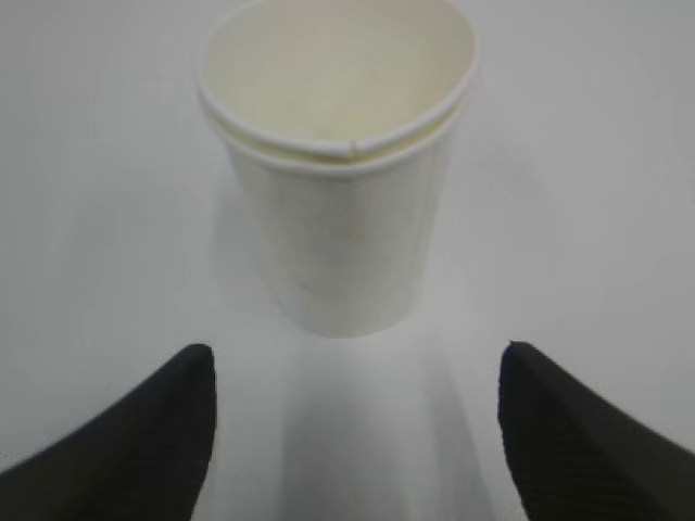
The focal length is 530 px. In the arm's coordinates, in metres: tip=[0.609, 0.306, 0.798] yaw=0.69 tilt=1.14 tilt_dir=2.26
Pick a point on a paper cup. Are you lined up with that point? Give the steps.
Paper cup: pixel (337, 100)
Where the gripper would land if lowered vertically: (355, 453)
Error right in the picture ~ -0.006 m
Error up in the picture ~ 0.090 m
Picture right, in the arm's axes = (cos(yaw), sin(yaw)) = (cos(0.69), sin(0.69)) = (0.771, 0.637)
Picture up, in the arm's axes = (-sin(yaw), cos(yaw)) = (-0.637, 0.771)
Move = error right * picture right + error up * picture up = -0.006 * (0.771, 0.637) + 0.090 * (-0.637, 0.771) = (-0.062, 0.066) m
New position = tip + move = (0.609, 0.306) + (-0.062, 0.066) = (0.547, 0.372) m
Distance to move = sqrt((-0.062)**2 + 0.066**2) = 0.091 m
Lined up (within 0.02 m)? 0.091 >= 0.02, so no
